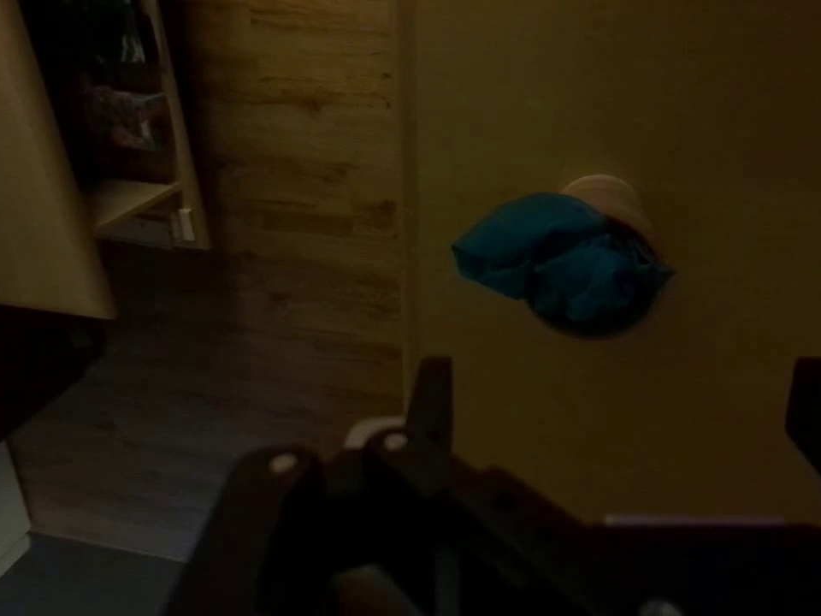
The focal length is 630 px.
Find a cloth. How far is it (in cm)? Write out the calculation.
Location: (564, 262)
Edge pixels: (484, 217), (648, 308)
Apparent span = sqrt((648 - 484)**2 + (308 - 217)**2) = 188 px
True span ~ 13.4 cm
Depth = focal length * true span / apparent span = 630 * 13.4 / 188 = 44.9 cm
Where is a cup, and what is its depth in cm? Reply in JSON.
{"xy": [603, 192], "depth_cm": 49.0}
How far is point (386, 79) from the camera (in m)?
1.295
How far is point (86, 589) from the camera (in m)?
2.149
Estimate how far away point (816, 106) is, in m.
0.485
